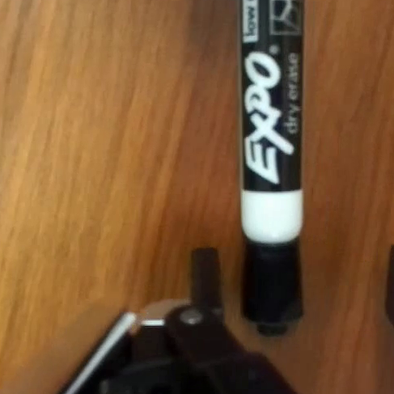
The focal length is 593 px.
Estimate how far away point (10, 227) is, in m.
0.16
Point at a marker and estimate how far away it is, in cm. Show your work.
Location: (273, 117)
Endpoints: (240, 129), (302, 129)
Apparent size = 302 - 240 = 62 px
Physical size ≈ 1.5 cm
Depth = focal length × physical size / apparent size = 593 × 1.5 / 62 = 14.3 cm
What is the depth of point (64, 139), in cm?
16.0
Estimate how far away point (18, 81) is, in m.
0.16
